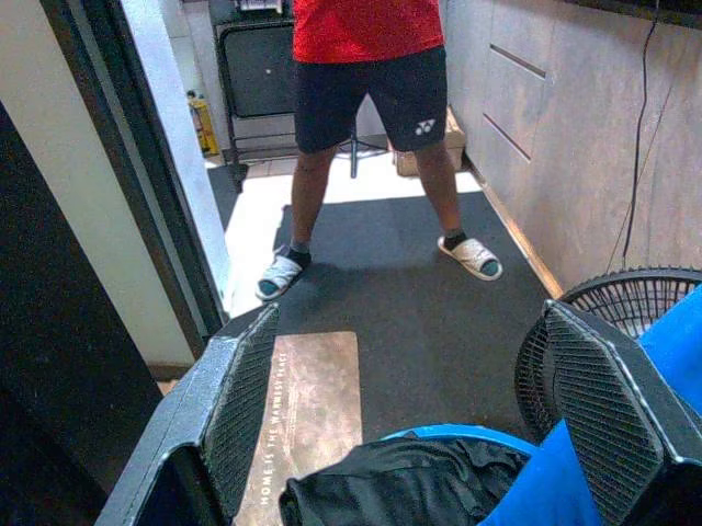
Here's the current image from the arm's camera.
the black garment seen at (400, 488) distance from viewpoint:
0.342 meters.
pixel (400, 404) distance from viewpoint:
1.011 meters.
pixel (297, 136) distance from viewpoint:
1.186 meters.
pixel (448, 229) distance from viewpoint:
1.386 meters.
pixel (664, 498) distance from viewpoint:
0.069 meters.
pixel (156, 115) distance from viewpoint:
0.885 meters.
